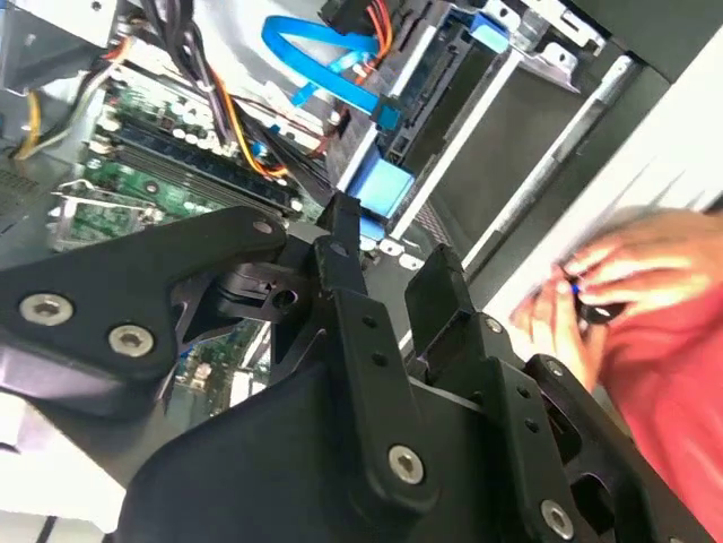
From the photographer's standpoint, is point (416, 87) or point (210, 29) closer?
point (416, 87)

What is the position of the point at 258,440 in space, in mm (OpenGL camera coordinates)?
(-15, -25, -64)

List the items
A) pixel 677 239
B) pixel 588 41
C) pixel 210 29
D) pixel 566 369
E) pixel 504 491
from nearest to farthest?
pixel 504 491 → pixel 566 369 → pixel 588 41 → pixel 210 29 → pixel 677 239

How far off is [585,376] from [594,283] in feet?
0.360

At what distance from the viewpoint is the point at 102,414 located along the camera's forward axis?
0.206 ft

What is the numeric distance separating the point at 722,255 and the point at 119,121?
1.753 feet

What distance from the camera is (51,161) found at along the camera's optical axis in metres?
0.339

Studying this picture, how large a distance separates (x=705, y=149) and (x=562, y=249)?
0.507 ft

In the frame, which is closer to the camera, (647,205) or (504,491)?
(504,491)

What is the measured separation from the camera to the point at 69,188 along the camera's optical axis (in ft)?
1.083

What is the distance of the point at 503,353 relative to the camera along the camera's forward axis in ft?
0.367

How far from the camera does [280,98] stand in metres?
0.285

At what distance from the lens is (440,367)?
4.97 inches

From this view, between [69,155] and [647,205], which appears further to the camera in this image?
[647,205]

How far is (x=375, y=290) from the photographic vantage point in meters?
0.382

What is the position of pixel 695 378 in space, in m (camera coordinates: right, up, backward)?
(0.455, -0.147, -0.600)

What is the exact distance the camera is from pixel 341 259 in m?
0.114

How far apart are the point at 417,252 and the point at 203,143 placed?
0.184 m

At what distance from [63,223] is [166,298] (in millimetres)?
330

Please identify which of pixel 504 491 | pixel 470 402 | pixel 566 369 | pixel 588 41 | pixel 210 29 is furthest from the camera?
pixel 210 29

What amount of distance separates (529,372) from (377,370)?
0.058m

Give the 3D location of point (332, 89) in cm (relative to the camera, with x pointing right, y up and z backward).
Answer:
(-1.0, 7.0, -17.4)

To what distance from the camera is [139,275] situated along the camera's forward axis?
0.076 metres
